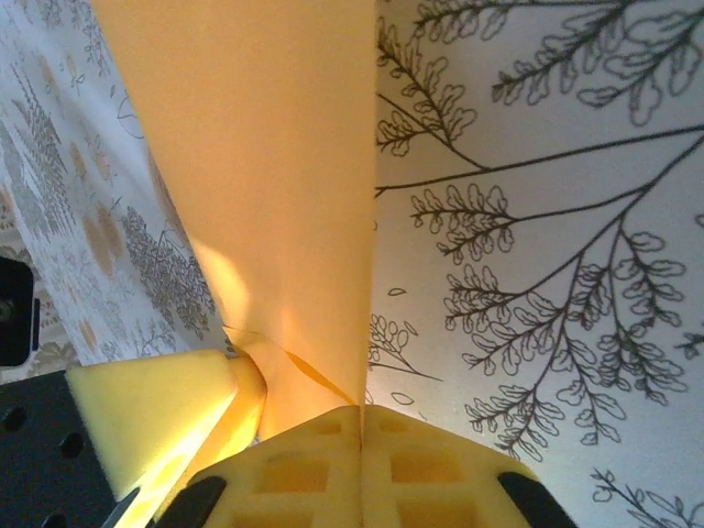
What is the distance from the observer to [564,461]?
72 mm

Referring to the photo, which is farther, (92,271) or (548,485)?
(92,271)

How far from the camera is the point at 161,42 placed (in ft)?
0.369

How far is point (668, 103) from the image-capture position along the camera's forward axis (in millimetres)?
47

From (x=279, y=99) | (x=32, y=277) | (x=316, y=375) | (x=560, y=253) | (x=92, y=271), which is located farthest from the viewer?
(x=92, y=271)

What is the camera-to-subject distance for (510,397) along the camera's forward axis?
2.99 inches

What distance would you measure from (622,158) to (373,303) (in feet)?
0.180

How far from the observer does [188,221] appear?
0.140 metres

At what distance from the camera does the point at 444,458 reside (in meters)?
0.070

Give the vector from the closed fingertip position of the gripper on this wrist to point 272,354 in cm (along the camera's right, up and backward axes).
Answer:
(-2.7, 0.7, -3.9)

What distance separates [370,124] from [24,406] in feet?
0.349

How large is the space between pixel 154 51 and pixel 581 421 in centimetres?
13.3

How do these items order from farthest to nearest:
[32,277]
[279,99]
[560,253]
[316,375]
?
[32,277]
[316,375]
[279,99]
[560,253]

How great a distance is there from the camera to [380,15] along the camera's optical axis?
2.68 inches

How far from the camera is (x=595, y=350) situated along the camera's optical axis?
0.204 feet

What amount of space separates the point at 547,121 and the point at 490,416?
0.176 ft

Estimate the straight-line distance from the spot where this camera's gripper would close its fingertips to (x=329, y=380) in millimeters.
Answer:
22

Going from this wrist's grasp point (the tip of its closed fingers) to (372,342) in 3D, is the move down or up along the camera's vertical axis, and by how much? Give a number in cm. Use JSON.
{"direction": "up", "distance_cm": 1.8}

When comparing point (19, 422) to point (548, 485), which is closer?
point (548, 485)

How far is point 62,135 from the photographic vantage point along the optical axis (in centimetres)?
23.0

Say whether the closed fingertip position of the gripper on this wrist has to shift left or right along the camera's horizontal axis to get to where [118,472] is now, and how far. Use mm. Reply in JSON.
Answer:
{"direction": "left", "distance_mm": 55}

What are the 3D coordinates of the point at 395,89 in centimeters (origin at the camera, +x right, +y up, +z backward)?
(0.7, 2.9, -7.1)

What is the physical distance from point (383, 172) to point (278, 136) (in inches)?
1.13

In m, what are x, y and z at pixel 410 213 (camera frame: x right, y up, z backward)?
(0.010, 0.009, -0.078)

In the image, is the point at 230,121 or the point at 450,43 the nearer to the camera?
the point at 450,43

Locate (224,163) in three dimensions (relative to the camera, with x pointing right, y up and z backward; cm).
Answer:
(-3.4, 2.6, -11.2)

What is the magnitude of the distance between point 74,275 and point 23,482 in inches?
11.89
